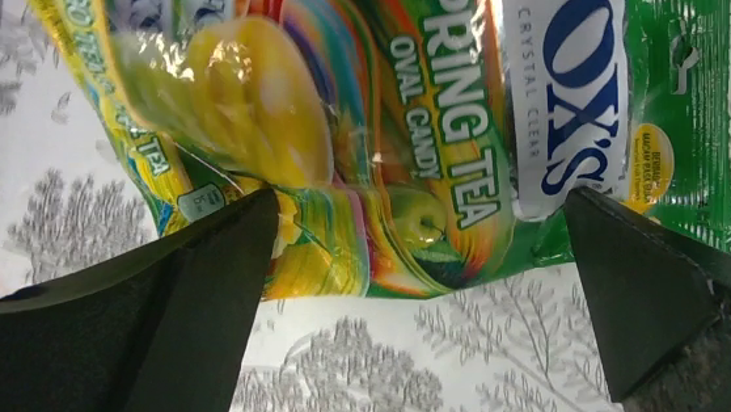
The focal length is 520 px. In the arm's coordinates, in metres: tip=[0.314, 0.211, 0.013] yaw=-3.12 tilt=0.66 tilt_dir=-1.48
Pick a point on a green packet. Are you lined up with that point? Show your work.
Green packet: pixel (417, 25)
Where the gripper would land, going straight down: (421, 201)
Gap right in the picture: about 0.002 m
Gap up in the picture: about 0.050 m
Picture right, in the arm's axes = (cos(yaw), sin(yaw)) = (cos(-3.12), sin(-3.12)) = (-1.000, -0.022)
Picture up, in the arm's axes = (-sin(yaw), cos(yaw)) = (0.022, -1.000)
Move = gap right * picture right + gap up * picture up = 0.002 * (-1.000, -0.022) + 0.050 * (0.022, -1.000) = (-0.001, -0.050) m
New position = tip + move = (0.314, 0.211) + (-0.001, -0.050) = (0.313, 0.161) m
Length of the move = sqrt((-0.001)^2 + (-0.050)^2) = 0.050 m
Lined up (within 0.02 m)? 0.050 >= 0.02, so no
